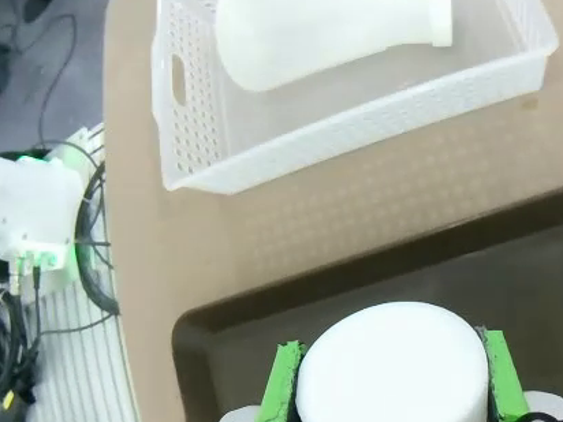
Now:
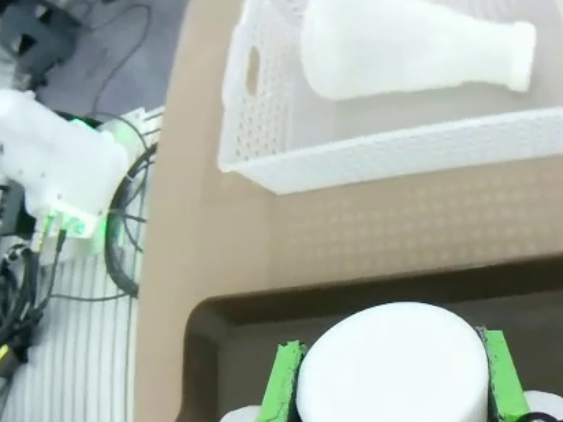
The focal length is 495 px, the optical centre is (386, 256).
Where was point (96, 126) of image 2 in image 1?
[44, 156]
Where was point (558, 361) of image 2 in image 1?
[529, 307]
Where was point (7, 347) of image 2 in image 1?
[12, 393]
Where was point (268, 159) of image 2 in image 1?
[210, 169]
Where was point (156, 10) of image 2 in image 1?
[80, 17]
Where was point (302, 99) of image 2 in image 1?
[234, 93]
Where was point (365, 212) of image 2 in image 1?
[317, 195]
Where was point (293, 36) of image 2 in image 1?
[212, 31]
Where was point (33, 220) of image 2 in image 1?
[6, 264]
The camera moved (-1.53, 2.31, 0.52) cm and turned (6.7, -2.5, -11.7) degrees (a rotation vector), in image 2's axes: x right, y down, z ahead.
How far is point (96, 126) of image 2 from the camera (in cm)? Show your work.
In image 1: (44, 156)
Lens distortion: too large to triangulate
Depth ~ 72.7 cm
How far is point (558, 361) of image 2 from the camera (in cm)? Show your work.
In image 1: (529, 307)
Lens distortion: too large to triangulate
Depth ~ 30.6 cm
